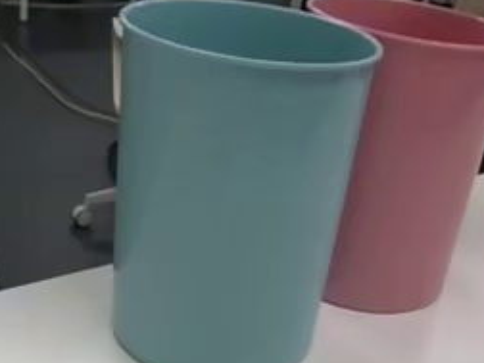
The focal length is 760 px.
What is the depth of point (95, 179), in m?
2.640
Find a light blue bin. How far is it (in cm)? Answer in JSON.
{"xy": [237, 156], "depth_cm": 39.3}
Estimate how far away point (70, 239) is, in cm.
221.8
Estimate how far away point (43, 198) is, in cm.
242.9
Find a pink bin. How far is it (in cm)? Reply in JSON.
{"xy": [435, 96], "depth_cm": 49.6}
